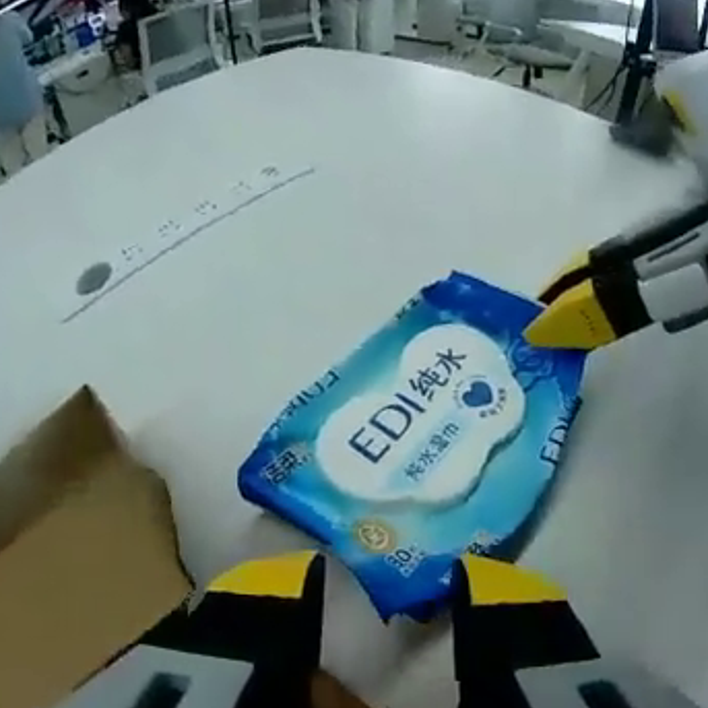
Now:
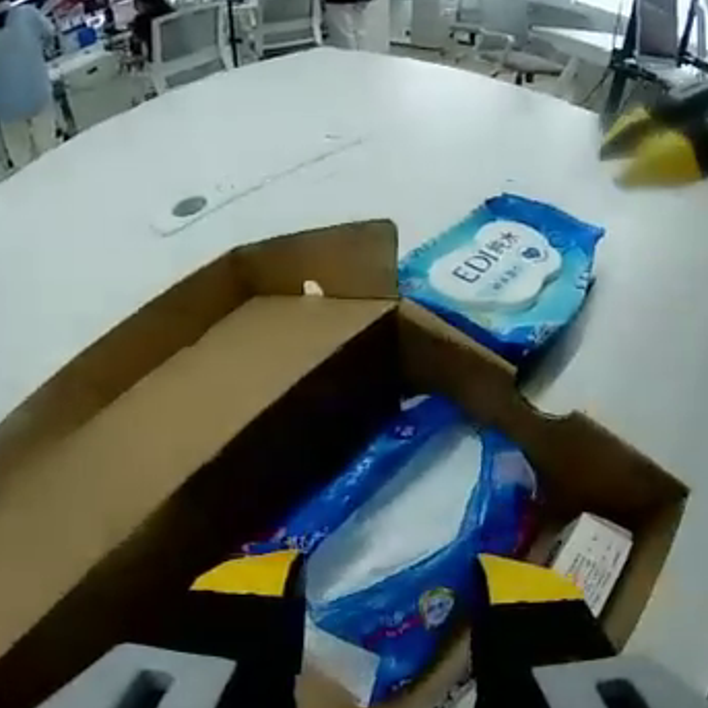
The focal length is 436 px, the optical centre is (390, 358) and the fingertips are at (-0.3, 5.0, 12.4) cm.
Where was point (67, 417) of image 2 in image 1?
out of view
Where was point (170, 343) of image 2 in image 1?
[38, 499]
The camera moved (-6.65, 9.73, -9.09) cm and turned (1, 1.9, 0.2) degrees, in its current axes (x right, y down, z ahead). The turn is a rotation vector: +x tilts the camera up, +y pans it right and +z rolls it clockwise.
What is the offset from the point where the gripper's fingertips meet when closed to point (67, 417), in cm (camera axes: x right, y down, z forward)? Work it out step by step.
Same point in image 1: out of view, so can't triangulate
Depth ~ 22.0 cm
Right of the camera ~ -20.6 cm
Down from the camera ~ 3.8 cm
From the fingertips = (right, down, depth) - fingertips = (-20.6, 3.8, 22.0) - (-0.3, 5.0, 12.4) = (-20.3, -1.2, 9.6) cm
Between the fingers? no
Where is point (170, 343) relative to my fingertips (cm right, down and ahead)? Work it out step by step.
Same point in image 1: (38, 499)
Lens distortion: too large to triangulate
Depth ~ 26.6 cm
Right of the camera ~ -14.7 cm
Down from the camera ~ -1.0 cm
From the fingertips = (right, down, depth) - fingertips = (-14.7, -1.0, 26.6) - (-0.3, 5.0, 12.4) = (-14.4, -6.0, 14.2) cm
Between the fingers? no
